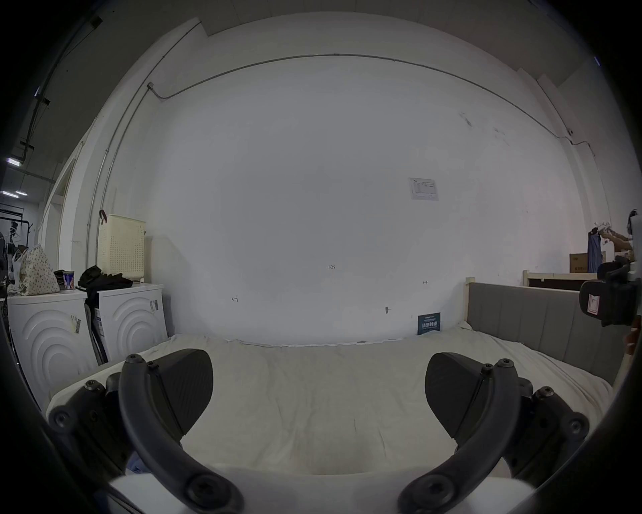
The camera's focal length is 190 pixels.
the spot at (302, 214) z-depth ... 116.4 cm
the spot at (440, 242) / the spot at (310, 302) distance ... 95.7 cm
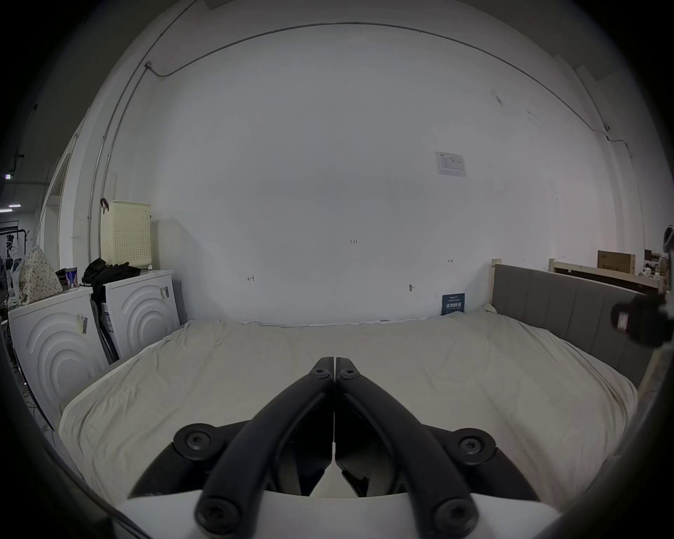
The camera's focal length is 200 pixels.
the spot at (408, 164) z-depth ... 106.6 cm
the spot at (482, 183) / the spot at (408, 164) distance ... 56.5 cm
